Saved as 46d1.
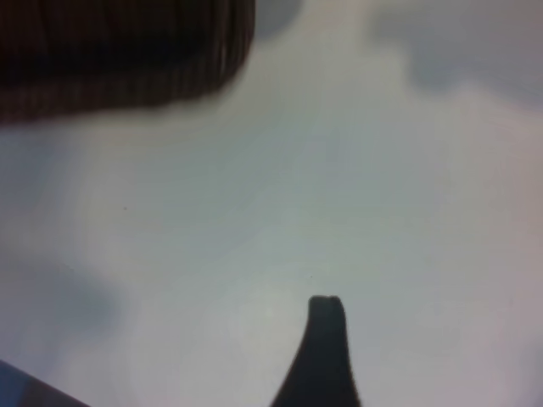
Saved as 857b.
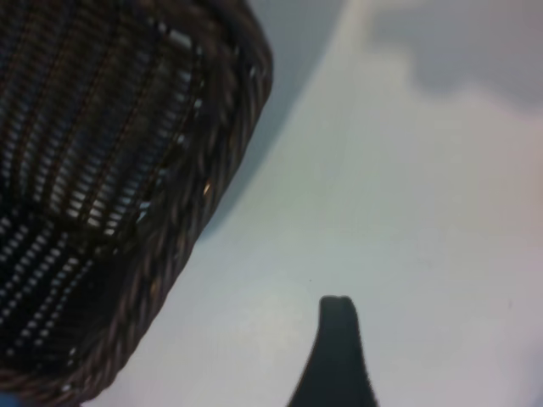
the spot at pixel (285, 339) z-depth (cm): 31
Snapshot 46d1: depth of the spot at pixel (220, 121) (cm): 31
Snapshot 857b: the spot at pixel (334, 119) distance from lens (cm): 30
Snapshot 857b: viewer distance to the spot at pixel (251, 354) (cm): 31
